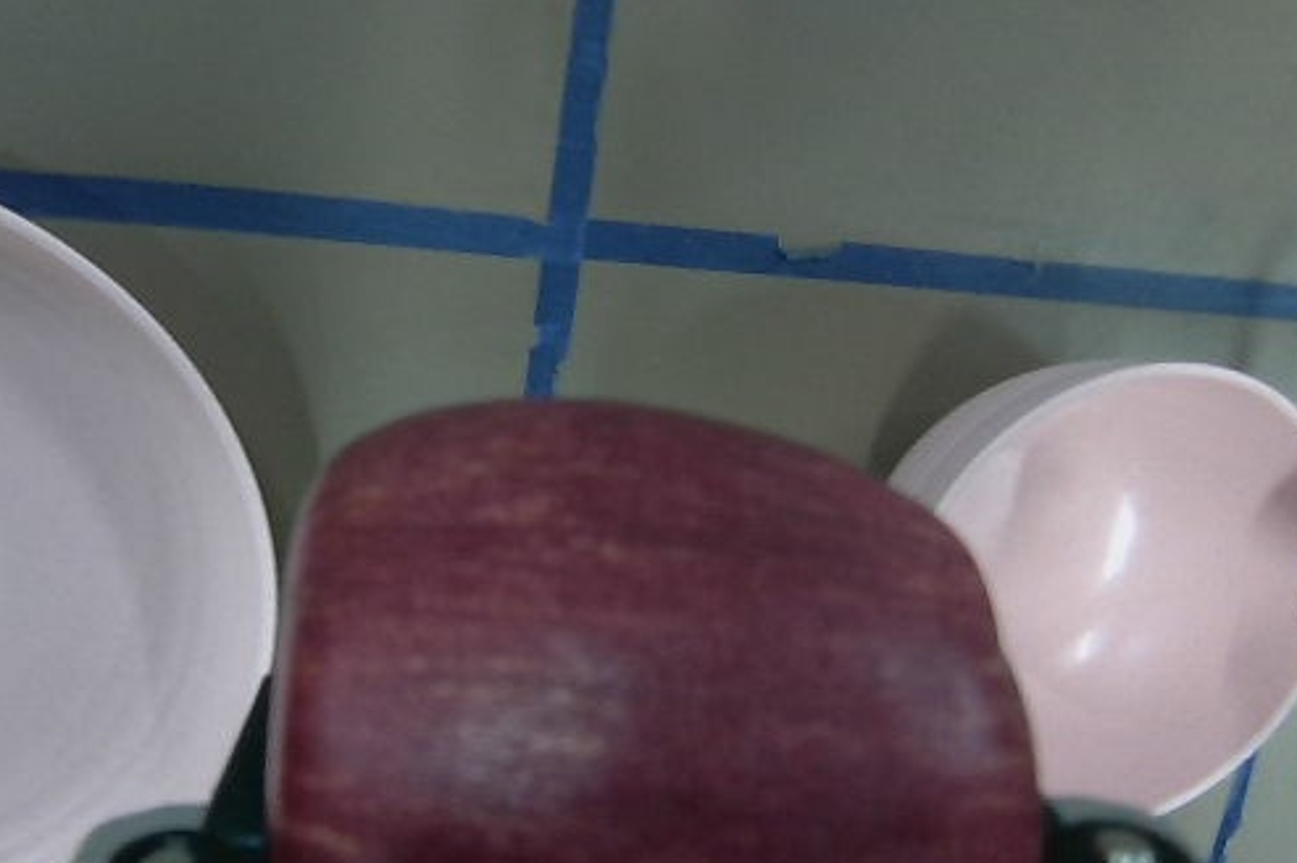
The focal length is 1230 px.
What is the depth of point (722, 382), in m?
0.311
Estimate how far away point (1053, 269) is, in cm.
32.1
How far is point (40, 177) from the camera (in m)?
0.267
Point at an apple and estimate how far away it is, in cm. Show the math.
Position in the image: (653, 738)
Endpoints: (272, 731), (1027, 731)
Apparent size = 1027 - 272 = 755 px
Physical size ≈ 7.0 cm
Distance = focal length × physical size / apparent size = 1230 × 7.0 / 755 = 11.4 cm
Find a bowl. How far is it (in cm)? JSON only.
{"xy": [1137, 503], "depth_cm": 33.5}
